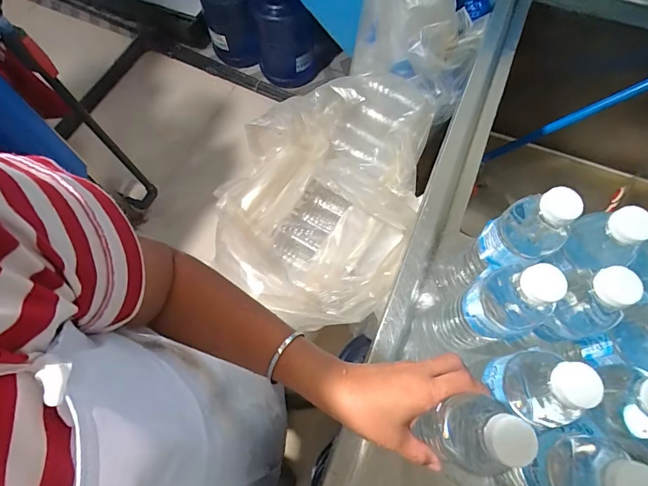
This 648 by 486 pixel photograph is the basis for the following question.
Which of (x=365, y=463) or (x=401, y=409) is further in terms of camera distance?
(x=365, y=463)

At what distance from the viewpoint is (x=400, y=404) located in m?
0.324

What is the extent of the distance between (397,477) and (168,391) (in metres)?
0.305

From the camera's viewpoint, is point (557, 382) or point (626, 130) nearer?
point (557, 382)

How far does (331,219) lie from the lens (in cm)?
113.1

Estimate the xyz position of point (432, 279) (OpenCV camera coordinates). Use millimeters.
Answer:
(147, 50, 520)

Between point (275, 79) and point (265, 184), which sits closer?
point (265, 184)

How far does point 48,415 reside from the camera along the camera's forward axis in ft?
0.571

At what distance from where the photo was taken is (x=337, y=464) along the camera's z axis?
16.59 inches

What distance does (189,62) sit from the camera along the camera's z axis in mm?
1877

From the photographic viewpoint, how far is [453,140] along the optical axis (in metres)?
0.600

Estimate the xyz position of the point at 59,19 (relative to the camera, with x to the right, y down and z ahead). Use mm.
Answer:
(-1414, -1192, 2052)

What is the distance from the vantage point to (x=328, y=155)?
3.110 feet

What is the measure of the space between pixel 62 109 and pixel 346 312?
3.005ft

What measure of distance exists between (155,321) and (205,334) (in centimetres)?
4.8

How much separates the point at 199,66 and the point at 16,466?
2004 millimetres

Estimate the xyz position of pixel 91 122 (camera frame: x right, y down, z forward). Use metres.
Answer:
(-0.668, -0.347, 1.103)

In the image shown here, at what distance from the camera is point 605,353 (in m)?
0.351

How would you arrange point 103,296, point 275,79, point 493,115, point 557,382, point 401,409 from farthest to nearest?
point 275,79 → point 493,115 → point 401,409 → point 557,382 → point 103,296

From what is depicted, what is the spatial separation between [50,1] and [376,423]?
2764 mm

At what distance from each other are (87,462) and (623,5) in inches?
43.10

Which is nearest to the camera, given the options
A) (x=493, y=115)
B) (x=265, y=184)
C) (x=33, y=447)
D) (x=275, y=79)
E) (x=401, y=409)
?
(x=33, y=447)

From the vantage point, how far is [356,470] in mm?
425
